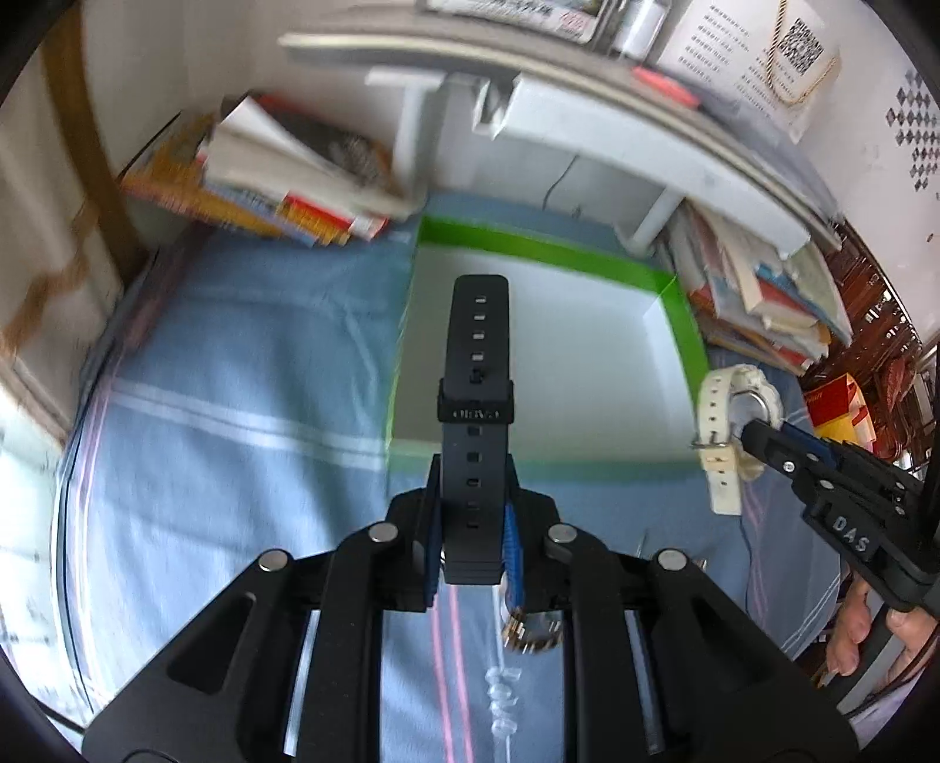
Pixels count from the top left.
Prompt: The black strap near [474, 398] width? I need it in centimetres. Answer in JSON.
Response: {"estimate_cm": 1.7}

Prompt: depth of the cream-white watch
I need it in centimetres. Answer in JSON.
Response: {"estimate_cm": 14.6}

